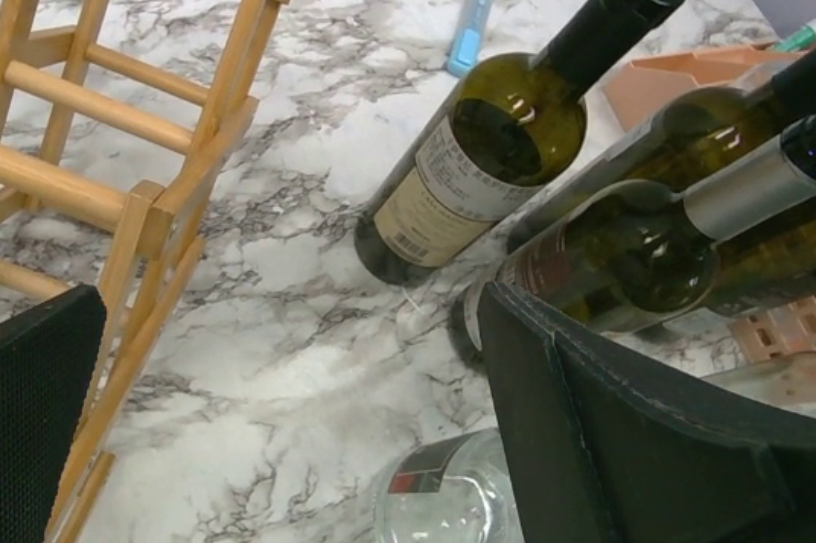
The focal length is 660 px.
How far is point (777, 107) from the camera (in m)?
0.33
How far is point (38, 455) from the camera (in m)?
0.12
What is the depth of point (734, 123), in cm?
35.1
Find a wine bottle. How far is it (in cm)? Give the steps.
Pixel: (617, 266)
Opposite edges: (635, 179), (691, 306)
Span in pixels = √((691 - 635)² + (306 - 179)²) = 139 px
Actual span ≈ 6.9 cm
Distance from the camera = focal length × actual span / span in pixels = 660 × 6.9 / 139 = 32.8 cm
